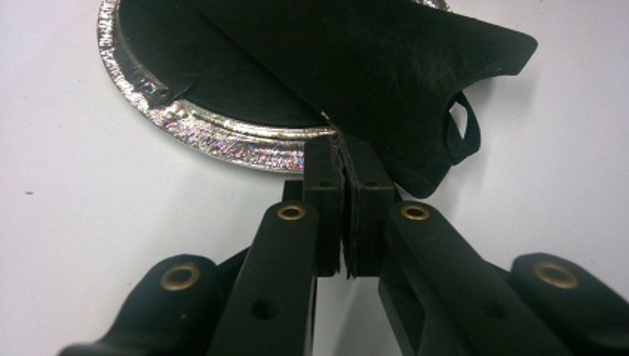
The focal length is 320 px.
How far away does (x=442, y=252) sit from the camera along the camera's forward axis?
0.061 meters

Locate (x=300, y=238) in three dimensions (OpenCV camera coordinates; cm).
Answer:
(-0.3, 1.2, 6.5)

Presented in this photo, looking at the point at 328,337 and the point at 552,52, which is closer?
the point at 328,337

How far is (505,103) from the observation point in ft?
0.392

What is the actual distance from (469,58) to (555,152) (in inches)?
1.77

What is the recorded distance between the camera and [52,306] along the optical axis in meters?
0.107

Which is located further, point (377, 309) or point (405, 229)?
point (377, 309)

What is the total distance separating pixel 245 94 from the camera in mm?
116

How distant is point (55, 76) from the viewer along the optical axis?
5.99 inches

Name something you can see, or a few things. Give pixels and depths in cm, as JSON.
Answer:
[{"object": "black cloth", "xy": [386, 67], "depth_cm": 10.7}]

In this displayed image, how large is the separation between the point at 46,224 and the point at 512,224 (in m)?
0.164

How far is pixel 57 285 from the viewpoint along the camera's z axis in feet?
0.360

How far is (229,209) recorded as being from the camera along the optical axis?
0.375 feet

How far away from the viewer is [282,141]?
0.106 meters

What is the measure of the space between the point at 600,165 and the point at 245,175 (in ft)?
0.392

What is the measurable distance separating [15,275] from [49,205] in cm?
2.6

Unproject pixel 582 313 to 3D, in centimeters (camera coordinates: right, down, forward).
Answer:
(4.2, 2.1, 5.0)

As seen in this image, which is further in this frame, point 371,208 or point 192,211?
point 192,211
